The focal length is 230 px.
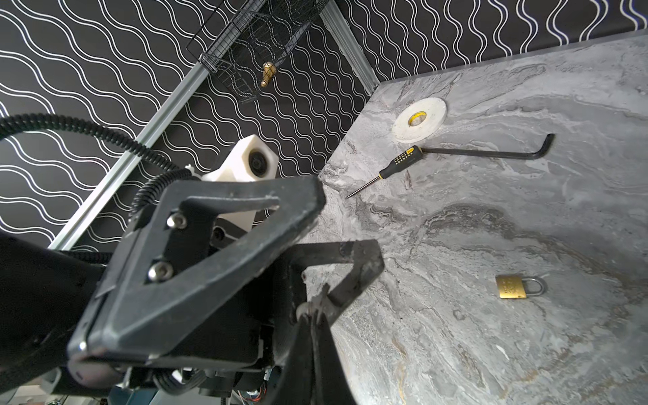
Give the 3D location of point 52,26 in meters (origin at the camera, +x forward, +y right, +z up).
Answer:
(0.396, -0.457, 0.280)

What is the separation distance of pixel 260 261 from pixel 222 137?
580mm

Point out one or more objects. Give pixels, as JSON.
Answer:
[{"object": "key", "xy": [304, 311]}]

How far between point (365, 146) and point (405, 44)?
28.1 centimetres

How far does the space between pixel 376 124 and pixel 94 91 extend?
0.633m

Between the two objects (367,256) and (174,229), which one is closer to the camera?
(174,229)

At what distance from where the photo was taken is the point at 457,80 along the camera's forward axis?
0.515 m

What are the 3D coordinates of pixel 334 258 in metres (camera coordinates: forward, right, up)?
(0.129, 0.013, -0.033)

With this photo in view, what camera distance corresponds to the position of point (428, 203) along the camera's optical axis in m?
0.403

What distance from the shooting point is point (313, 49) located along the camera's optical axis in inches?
26.38

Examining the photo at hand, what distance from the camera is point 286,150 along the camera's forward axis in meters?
0.692

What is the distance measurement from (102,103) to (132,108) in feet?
0.154

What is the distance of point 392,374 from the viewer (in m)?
0.307

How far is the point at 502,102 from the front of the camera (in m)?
0.411

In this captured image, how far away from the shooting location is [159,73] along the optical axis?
487mm

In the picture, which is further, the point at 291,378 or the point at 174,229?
the point at 174,229

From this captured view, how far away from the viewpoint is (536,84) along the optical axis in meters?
0.388
